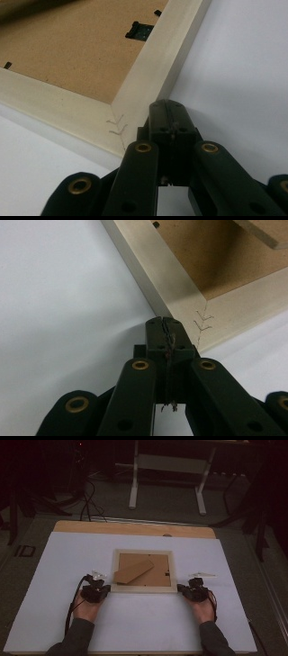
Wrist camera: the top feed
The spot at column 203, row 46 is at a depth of 135 millimeters.
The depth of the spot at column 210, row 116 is 111 millimeters.
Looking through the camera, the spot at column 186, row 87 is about 125 millimeters away.
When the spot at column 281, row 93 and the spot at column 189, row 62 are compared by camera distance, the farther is the spot at column 189, row 62.
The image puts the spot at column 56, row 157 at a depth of 123 millimeters.
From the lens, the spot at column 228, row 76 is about 119 millimeters away.
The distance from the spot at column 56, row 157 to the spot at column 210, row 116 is 98 millimeters.
